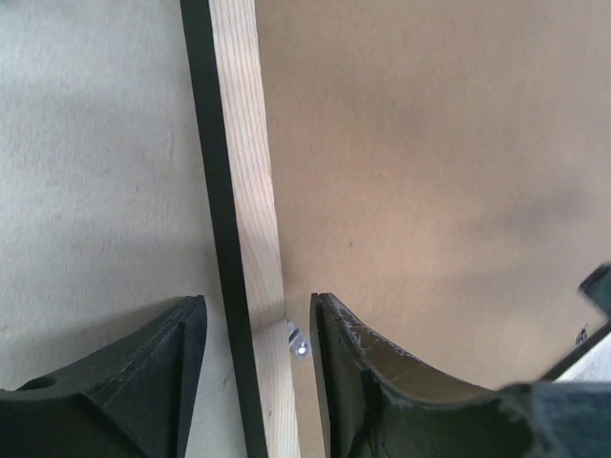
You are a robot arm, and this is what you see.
**Question:** Which of the spot at (444,345) and the spot at (307,76) is at the greater distance from the camera?
**Answer:** The spot at (444,345) sits farther back.

**Question:** At what distance from the camera does the wood rail seen at (246,143) appear?
**Answer:** Close to 14.8cm.

**Question:** Find the real distance, not the image one, between the wood rail seen at (246,143) and the spot at (444,345).
**Answer:** The distance is about 17.4cm.

**Question:** From this vantage point, how far off is the spot at (430,419)?
**Answer:** Its depth is about 4.4cm.

**Question:** How far away from the viewer does the spot at (206,437) sit?
**Answer:** About 16.3cm.

**Question:** Is it the spot at (575,398) or the spot at (111,394) that's closer to the camera?
**Answer:** The spot at (575,398) is the nearer one.

